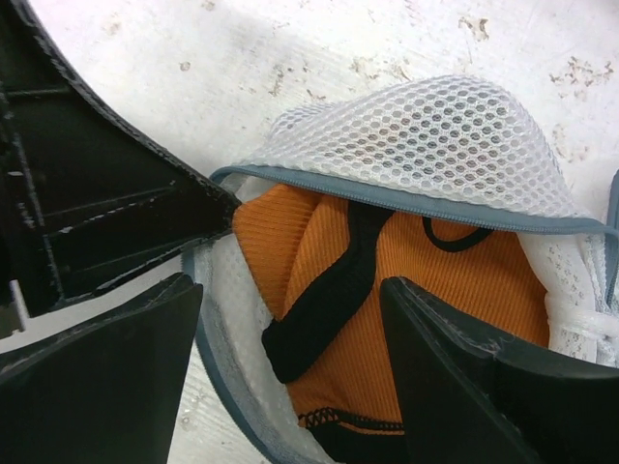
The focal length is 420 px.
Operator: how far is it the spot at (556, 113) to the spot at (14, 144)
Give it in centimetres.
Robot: approximately 27.4 centimetres
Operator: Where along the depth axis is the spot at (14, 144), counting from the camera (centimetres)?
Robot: approximately 10.2 centimetres
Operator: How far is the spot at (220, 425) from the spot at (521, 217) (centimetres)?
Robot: approximately 18.3 centimetres
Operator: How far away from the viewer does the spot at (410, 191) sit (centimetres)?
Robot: approximately 14.2 centimetres
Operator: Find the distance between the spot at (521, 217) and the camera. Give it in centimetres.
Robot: approximately 14.2 centimetres
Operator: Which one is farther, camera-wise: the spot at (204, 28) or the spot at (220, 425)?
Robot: the spot at (204, 28)
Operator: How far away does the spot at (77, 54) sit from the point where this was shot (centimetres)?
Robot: approximately 27.1 centimetres
